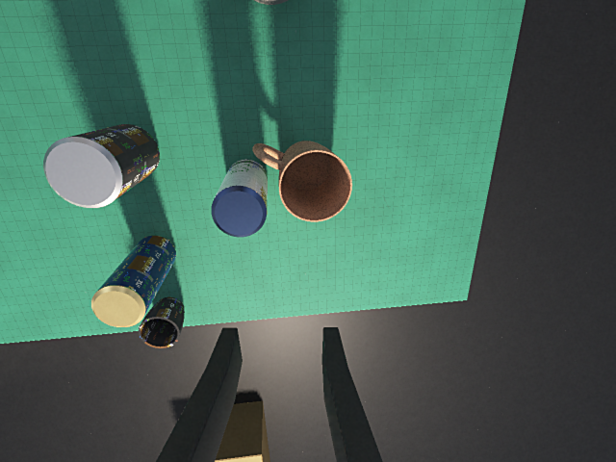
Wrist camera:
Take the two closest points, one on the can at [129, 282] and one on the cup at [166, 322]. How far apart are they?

4.4 cm

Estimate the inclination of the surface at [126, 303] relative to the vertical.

90 degrees

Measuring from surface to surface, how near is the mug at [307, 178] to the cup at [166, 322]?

23.4 cm

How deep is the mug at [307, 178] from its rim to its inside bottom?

10.0 cm

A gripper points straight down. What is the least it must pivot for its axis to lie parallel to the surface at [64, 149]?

89 degrees

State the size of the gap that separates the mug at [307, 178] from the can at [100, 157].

11.8 cm

